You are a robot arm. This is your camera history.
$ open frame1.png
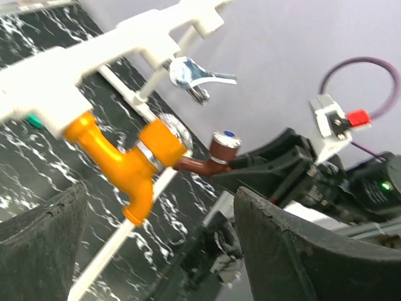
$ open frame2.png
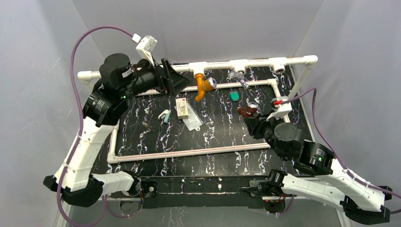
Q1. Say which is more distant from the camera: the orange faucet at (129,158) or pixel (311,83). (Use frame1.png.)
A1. pixel (311,83)

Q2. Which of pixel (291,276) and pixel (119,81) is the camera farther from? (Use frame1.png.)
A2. pixel (119,81)

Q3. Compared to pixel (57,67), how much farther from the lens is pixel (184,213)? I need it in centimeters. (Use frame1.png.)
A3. about 51.0 cm

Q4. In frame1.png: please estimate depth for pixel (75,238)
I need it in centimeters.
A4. about 12.5 cm

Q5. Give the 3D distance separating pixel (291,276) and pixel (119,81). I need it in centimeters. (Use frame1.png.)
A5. about 74.4 cm

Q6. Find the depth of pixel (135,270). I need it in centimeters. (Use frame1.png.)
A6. about 57.1 cm

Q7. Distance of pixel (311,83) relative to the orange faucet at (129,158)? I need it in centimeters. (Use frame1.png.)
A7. about 59.3 cm

